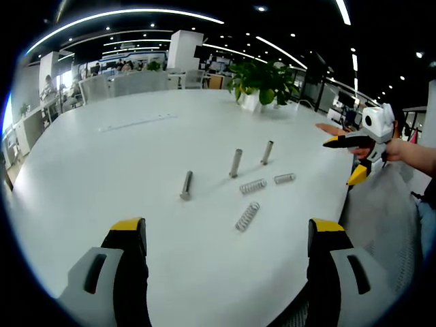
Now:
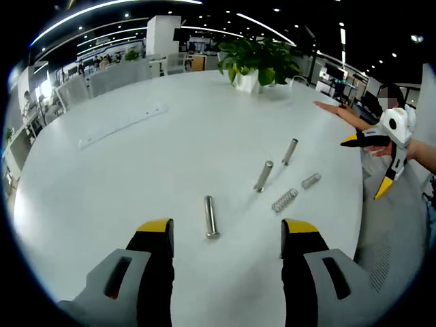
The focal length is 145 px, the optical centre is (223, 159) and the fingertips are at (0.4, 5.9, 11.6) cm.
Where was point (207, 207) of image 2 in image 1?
[186, 177]
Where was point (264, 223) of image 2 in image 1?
[230, 199]
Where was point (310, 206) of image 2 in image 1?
[279, 198]
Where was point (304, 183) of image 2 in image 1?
[277, 178]
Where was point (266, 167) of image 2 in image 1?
[236, 154]
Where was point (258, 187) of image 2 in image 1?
[232, 174]
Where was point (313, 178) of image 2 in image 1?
[287, 176]
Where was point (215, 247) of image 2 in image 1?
[185, 206]
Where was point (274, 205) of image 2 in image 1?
[242, 187]
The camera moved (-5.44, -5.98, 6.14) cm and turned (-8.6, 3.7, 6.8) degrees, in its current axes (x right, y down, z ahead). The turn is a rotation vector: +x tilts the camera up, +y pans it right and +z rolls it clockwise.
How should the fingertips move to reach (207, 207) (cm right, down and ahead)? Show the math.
In image 1: (186, 177)
Lens distortion: small
Without the rotation = (186, 177) rotated by (8.6, -3.7, -6.8) degrees = (177, 160)
Shift in y = 160 − 207 = -47 px
Pixels from centre = 160 − 159 = 1 px
Depth = (focal length × move down − pixels from centre × move ahead) / shift = (145 × (-5.98) − 1 × 6.14) / (-47) = (-867.1 − 6.14) / (-47) = -873.24 / (-47) = 18.6 cm
Right of the camera ≈ -2.2 cm
Down from the camera ≈ 6.5 cm
From the fingertips = (right, down, depth) − fingertips = (-2.2, 6.5, 18.6) − (0.4, 5.9, 11.6) = (-2.6, 0.6, 7.0) cm
Is that point where the fingertips would close? no
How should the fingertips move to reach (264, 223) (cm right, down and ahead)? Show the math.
In image 1: (230, 199)
Lens distortion: too large to triangulate
Estimated depth ≈ 18.2 cm
Right of the camera ≈ 5.8 cm
Down from the camera ≈ 9.0 cm
From the fingertips = (right, down, depth) − fingertips = (5.8, 9.0, 18.2) − (0.4, 5.9, 11.6) = (5.4, 3.1, 6.6) cm
Is that point where the fingertips would close? no
